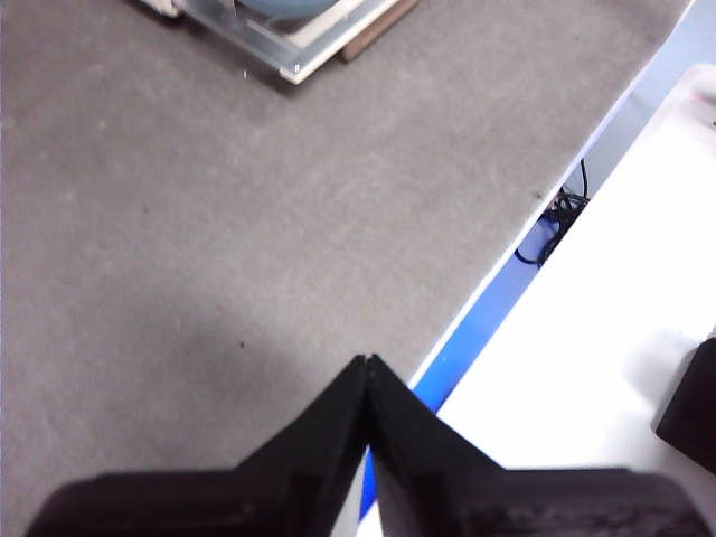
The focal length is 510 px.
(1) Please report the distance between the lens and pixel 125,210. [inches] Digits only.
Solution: 16.6
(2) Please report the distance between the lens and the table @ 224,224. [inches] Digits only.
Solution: 16.4
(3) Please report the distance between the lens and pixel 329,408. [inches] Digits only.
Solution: 3.9
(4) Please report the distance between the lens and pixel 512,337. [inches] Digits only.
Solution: 14.8
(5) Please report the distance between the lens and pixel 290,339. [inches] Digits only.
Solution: 14.8
